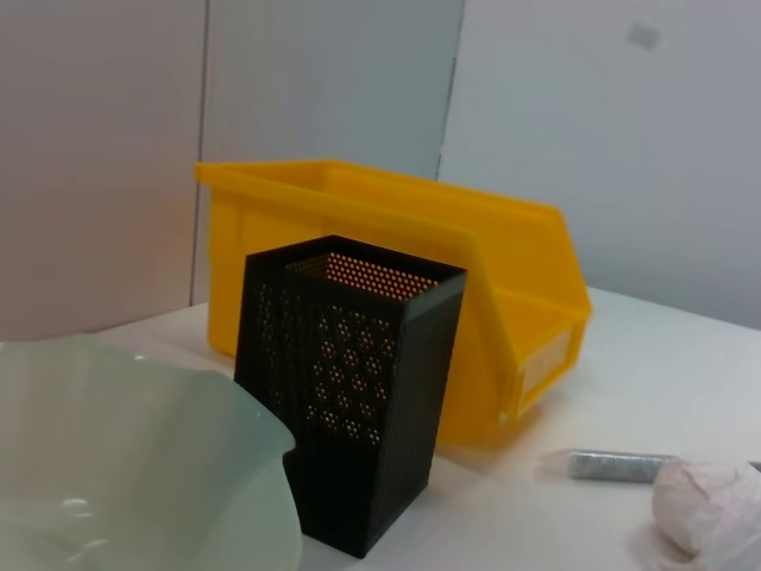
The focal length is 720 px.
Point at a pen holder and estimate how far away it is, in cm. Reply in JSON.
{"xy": [352, 403], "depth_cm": 27.8}
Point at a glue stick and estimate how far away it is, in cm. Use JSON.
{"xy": [618, 465], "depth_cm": 38.0}
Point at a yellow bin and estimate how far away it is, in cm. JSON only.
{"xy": [476, 309], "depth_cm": 35.4}
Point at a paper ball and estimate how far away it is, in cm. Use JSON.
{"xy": [710, 504], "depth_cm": 31.6}
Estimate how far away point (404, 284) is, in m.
0.335
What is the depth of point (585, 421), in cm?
44.7
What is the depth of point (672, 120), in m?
0.787
